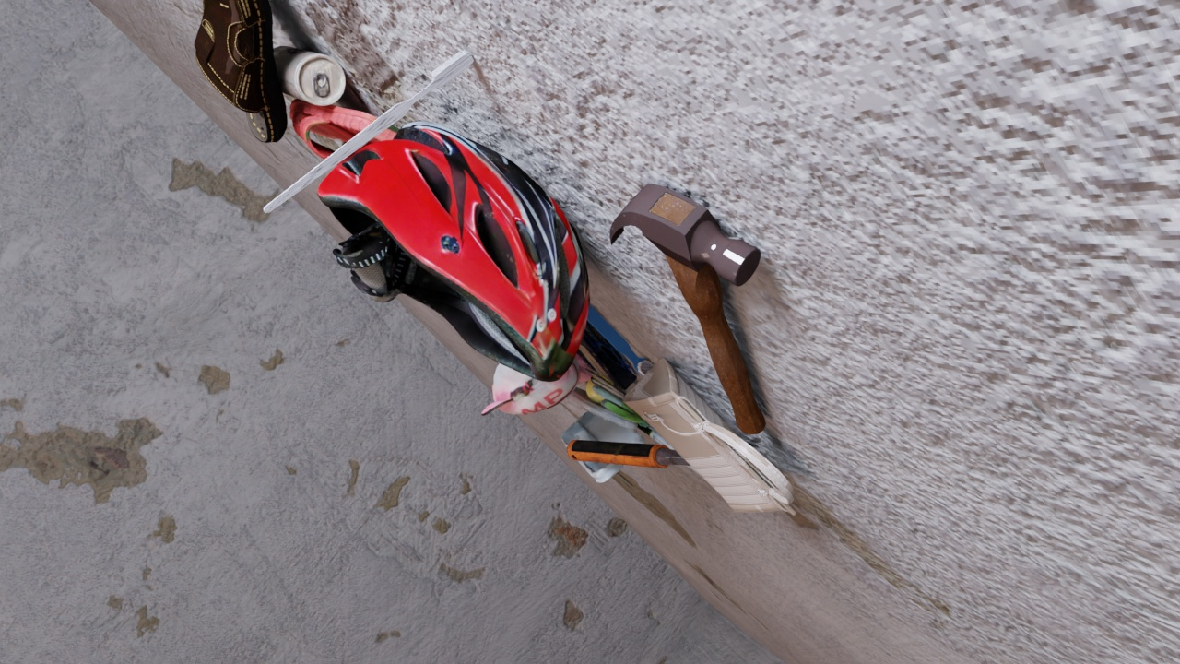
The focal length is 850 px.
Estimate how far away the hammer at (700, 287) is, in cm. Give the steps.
Edges: (620, 213), (765, 426)
Real size across the view ≈ 19.7 cm
Size in the image = √((765 − 620)² + (426 − 213)²) = 258 px
Depth = focal length × real size ÷ size in the image = 850 × 19.7 ÷ 258 = 64.9 cm
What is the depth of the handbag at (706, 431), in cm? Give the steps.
Edges: (645, 373), (790, 513)
Real size across the view ≈ 19.3 cm
Size in the image = √((790 − 645)² + (513 − 373)²) = 202 px
Depth = focal length × real size ÷ size in the image = 850 × 19.3 ÷ 202 = 81.2 cm
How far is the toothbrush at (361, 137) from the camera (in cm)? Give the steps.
Edges: (270, 213), (469, 54)
Real size across the view ≈ 17.7 cm
Size in the image = √((469 − 270)² + (213 − 54)²) = 255 px
Depth = focal length × real size ÷ size in the image = 850 × 17.7 ÷ 255 = 59.0 cm
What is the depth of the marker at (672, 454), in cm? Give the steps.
Edges: (651, 431), (695, 471)
Real size across the view ≈ 8.4 cm
Size in the image = √((695 − 651)² + (471 − 431)²) = 59 px
Depth = focal length × real size ÷ size in the image = 850 × 8.4 ÷ 59 = 121.0 cm
